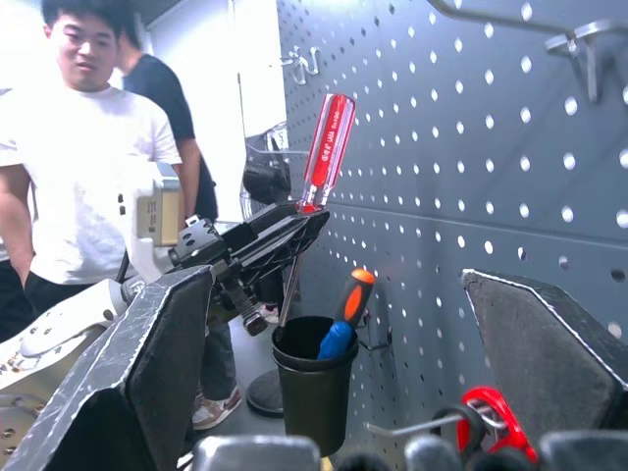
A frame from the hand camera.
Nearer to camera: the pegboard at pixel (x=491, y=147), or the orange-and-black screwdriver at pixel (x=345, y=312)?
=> The nearer one is the pegboard.
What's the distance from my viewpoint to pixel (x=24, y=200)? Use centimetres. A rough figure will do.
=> 92 centimetres.
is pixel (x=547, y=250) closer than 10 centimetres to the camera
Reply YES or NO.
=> NO
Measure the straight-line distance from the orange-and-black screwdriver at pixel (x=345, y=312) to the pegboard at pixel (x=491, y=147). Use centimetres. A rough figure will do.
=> Estimated: 20 centimetres.
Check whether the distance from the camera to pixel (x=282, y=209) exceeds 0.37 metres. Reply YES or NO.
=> NO
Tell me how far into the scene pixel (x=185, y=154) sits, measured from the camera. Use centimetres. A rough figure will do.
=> Maybe 112 centimetres.
